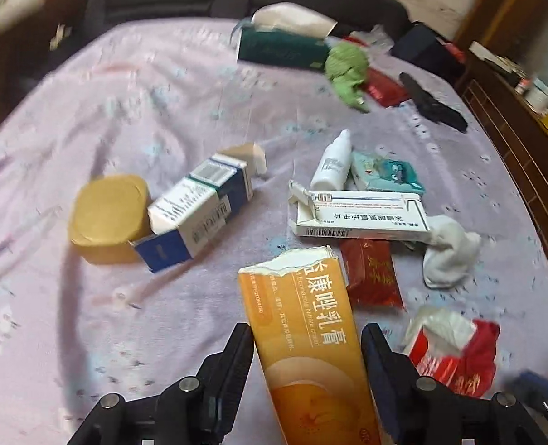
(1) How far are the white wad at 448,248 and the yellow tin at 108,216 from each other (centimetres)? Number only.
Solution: 26.5
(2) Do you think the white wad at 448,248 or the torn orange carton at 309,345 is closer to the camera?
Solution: torn orange carton
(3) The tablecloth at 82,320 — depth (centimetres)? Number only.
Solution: 15.8
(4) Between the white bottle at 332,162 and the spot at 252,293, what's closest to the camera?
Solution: spot at 252,293
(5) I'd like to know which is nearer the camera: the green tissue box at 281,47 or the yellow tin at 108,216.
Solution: yellow tin
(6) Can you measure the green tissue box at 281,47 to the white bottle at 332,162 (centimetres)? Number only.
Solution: 25.5
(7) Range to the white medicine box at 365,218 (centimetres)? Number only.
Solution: 21.1
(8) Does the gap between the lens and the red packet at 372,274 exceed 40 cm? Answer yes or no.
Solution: no
